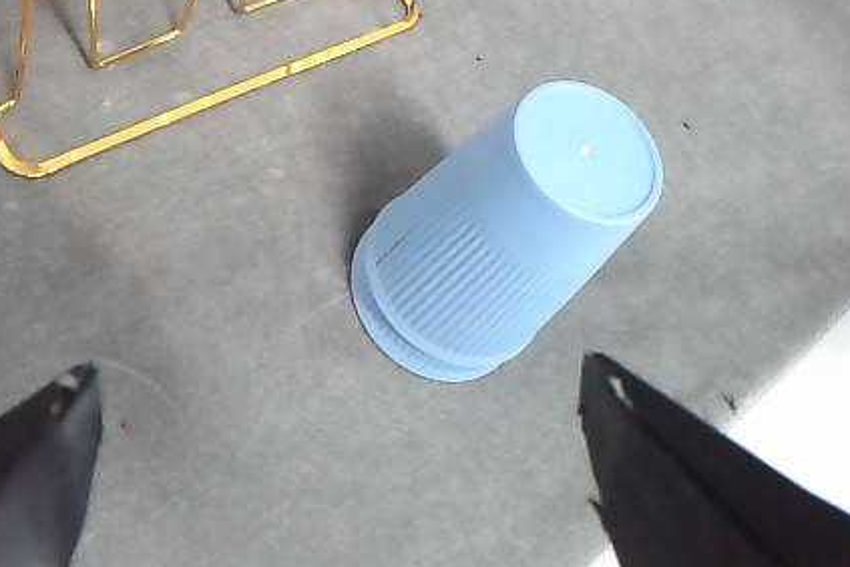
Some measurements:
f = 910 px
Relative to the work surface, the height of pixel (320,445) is 0 centimeters.
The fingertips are 24 centimeters off the work surface.
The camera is 35 centimeters above the work surface.
